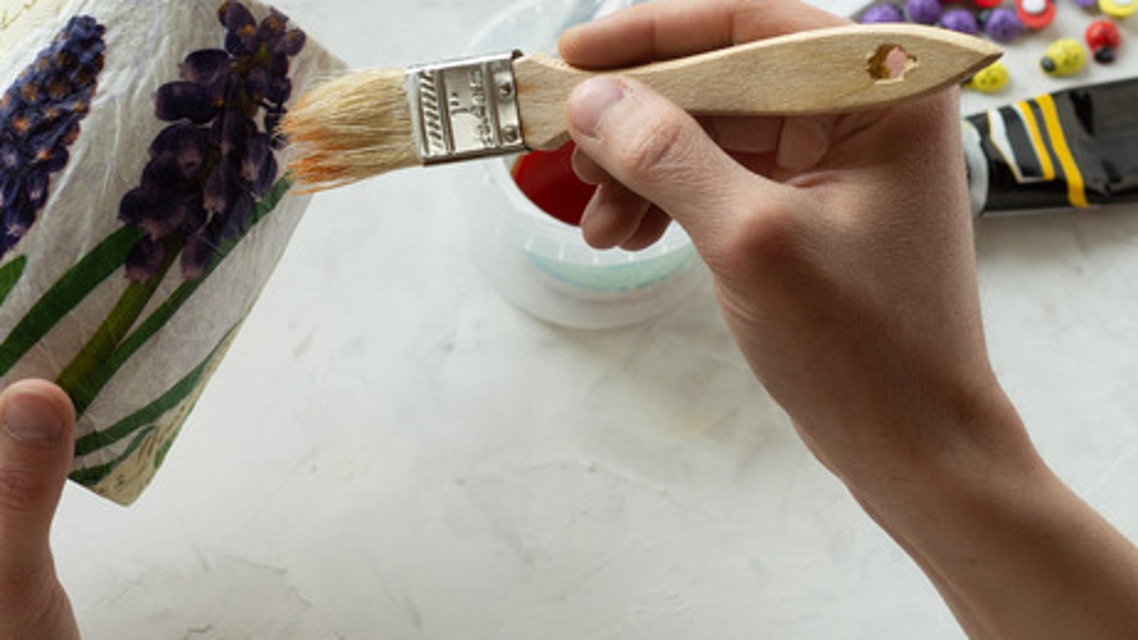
the point at (131, 173)/the plastic cup with red paint farther from lens = plastic cup with red paint
the paintbrush at (540, 92) depth from viewpoint (cm) = 54.6
nearest pick (the point at (62, 286), the point at (365, 355)) = point at (62, 286)
the point at (131, 173) to the paintbrush at (540, 92) straight line (cm) = 10.5
depth of the point at (617, 441) (cm) = 67.6
3D distance between the plastic cup with red paint at (560, 195) and the point at (617, 441) (cm) = 8.0
